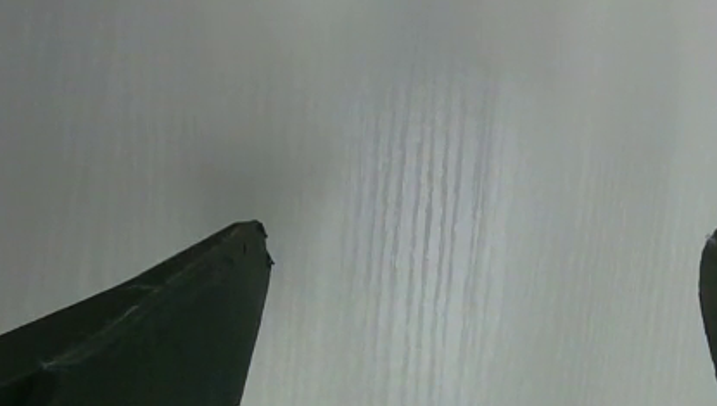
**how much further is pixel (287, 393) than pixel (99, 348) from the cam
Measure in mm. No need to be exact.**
~135 mm

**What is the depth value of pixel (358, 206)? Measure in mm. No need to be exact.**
~227 mm

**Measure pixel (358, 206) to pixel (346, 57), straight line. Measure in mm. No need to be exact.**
~44 mm

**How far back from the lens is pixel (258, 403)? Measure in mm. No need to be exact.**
~225 mm

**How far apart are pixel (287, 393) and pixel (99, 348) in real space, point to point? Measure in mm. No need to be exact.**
~140 mm

